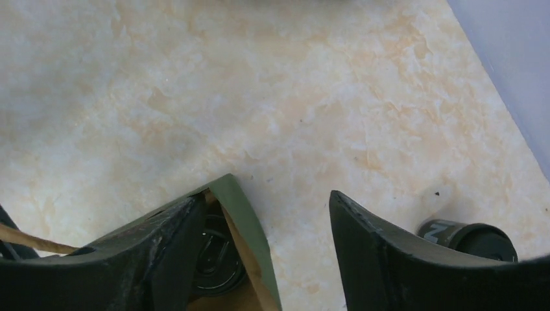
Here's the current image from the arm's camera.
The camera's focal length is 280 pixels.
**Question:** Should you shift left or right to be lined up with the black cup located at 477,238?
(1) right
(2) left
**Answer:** 1

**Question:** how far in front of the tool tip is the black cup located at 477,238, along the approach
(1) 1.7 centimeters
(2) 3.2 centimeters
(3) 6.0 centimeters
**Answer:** 3

